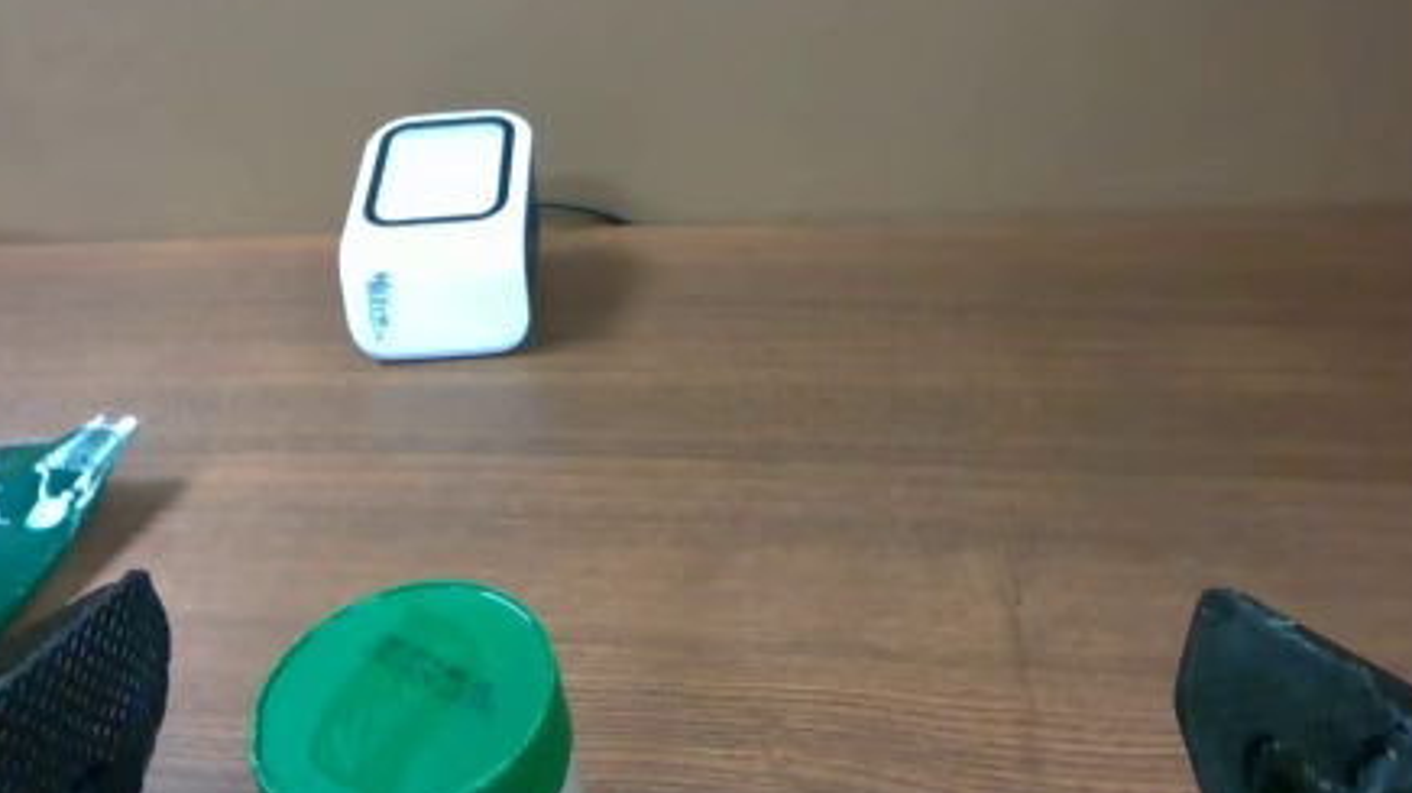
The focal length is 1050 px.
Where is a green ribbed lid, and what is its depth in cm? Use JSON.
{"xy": [412, 739], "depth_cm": 21.1}
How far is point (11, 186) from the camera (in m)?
0.69
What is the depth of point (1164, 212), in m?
0.61
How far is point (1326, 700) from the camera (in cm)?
7.5
